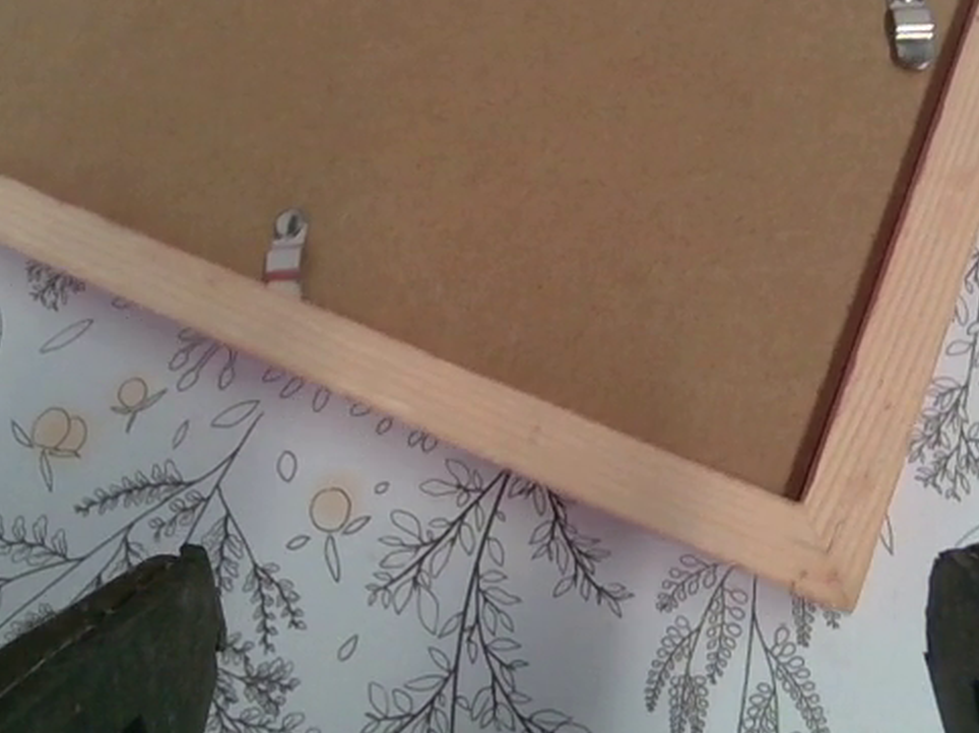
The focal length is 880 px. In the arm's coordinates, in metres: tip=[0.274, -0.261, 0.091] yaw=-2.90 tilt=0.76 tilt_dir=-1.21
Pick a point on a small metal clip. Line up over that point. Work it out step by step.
Small metal clip: pixel (910, 13)
Spot straight below the gripper: (619, 586)
Error right in the image ≈ 0.068 m
Error up in the image ≈ 0.115 m
Image right, in the arm's axes = (cos(yaw), sin(yaw)) = (cos(-2.90), sin(-2.90)) = (-0.971, -0.239)
Image up, in the arm's axes = (-sin(yaw), cos(yaw)) = (0.239, -0.971)
Move = error right × image right + error up × image up = 0.068 × (-0.971, -0.239) + 0.115 × (0.239, -0.971) = (-0.039, -0.128) m
Goal = tip + move = (0.274, -0.261) + (-0.039, -0.128) = (0.235, -0.389) m
Length of the move = √((-0.039)² + (-0.128)²) = 0.134 m
Already lined up (within 0.02 m)? 0.134 ≥ 0.02, so no
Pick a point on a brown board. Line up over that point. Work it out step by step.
Brown board: pixel (486, 27)
Spot straight below the gripper: (619, 586)
Error right in the image ≈ -0.025 m
Error up in the image ≈ 0.120 m
Image right, in the arm's axes = (cos(yaw), sin(yaw)) = (cos(-2.90), sin(-2.90)) = (-0.971, -0.239)
Image up, in the arm's axes = (-sin(yaw), cos(yaw)) = (0.239, -0.971)
Move = error right × image right + error up × image up = -0.025 × (-0.971, -0.239) + 0.120 × (0.239, -0.971) = (0.053, -0.111) m
Goal = tip + move = (0.274, -0.261) + (0.053, -0.111) = (0.327, -0.372) m
Length of the move = √(0.053² + (-0.111)²) = 0.123 m
Already lined up (within 0.02 m)? 0.123 ≥ 0.02, so no
